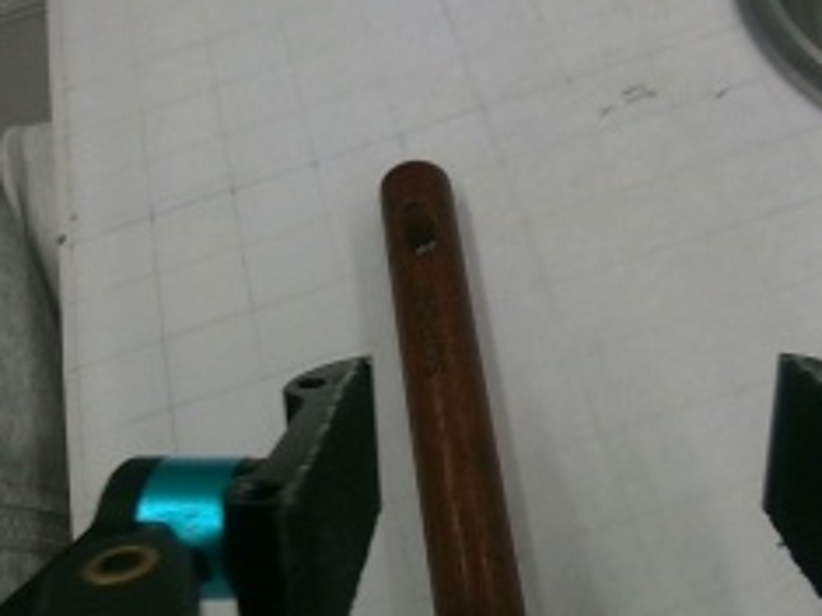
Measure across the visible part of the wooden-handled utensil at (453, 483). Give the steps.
True size ~ 1.8 cm
Endpoints: (416, 489), (503, 476)
Apparent size = sqrt((503 - 416)**2 + (489 - 476)**2) = 88 px
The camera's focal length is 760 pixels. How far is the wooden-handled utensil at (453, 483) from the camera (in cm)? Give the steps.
Depth = focal length * true size / apparent size = 760 * 1.8 / 88 = 15.5 cm
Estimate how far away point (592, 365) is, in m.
0.173
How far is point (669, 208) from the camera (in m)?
0.185
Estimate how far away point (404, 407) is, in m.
0.177
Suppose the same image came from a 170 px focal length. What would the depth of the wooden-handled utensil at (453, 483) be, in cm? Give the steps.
Depth = focal length * true size / apparent size = 170 * 1.8 / 88 = 3.5 cm
